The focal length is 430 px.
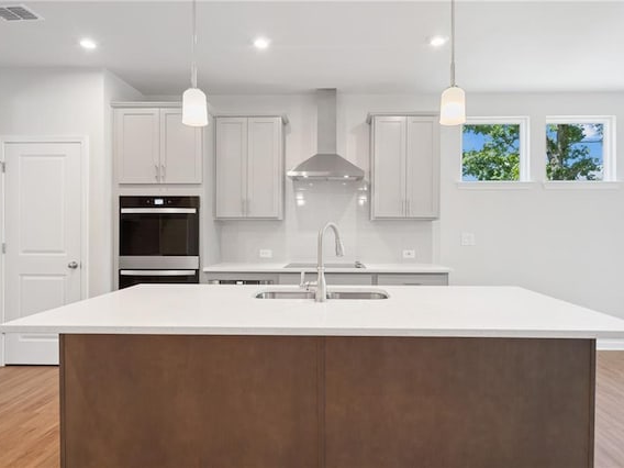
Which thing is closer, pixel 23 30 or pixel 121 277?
pixel 23 30

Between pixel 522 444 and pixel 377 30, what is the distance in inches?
106

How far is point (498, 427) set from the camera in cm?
161

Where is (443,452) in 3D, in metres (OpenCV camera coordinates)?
(0.50, 0.84, 1.62)

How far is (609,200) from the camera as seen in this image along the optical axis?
14.3 ft

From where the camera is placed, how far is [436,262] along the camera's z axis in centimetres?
443

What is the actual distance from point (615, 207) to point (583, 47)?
6.30 ft

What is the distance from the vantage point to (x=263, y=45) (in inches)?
130

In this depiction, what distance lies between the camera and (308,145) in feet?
14.7

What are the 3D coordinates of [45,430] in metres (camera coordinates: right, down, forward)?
(-1.63, 1.20, 2.67)

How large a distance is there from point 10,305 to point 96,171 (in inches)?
56.0

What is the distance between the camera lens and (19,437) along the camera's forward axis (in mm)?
2576

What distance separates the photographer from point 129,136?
3.91 meters

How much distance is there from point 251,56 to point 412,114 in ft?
5.24

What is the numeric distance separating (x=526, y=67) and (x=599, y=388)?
2.72 meters

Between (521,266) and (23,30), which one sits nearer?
(23,30)

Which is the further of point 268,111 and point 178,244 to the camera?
point 268,111

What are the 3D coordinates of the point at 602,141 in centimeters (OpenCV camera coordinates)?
(311, -99, 446)

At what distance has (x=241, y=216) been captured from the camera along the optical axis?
4.19m

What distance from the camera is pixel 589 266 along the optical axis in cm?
436

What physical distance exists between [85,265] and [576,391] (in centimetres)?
376
